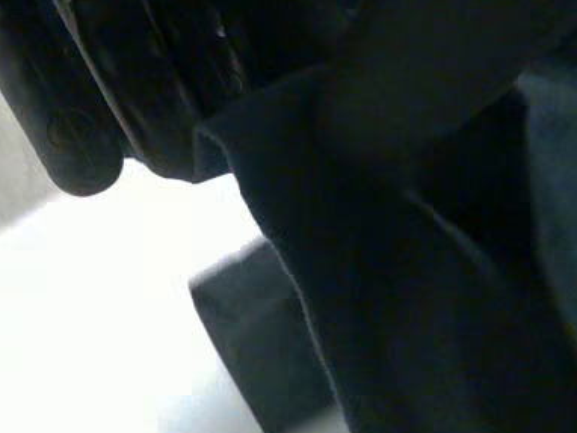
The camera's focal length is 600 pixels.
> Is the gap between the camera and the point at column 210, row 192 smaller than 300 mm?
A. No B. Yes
A
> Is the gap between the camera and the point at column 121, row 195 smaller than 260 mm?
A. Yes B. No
B
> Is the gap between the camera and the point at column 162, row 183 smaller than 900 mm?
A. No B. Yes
B
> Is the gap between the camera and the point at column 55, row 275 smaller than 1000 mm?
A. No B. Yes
B
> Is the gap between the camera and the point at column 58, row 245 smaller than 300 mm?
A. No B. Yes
A
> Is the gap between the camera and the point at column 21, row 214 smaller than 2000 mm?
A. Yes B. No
A
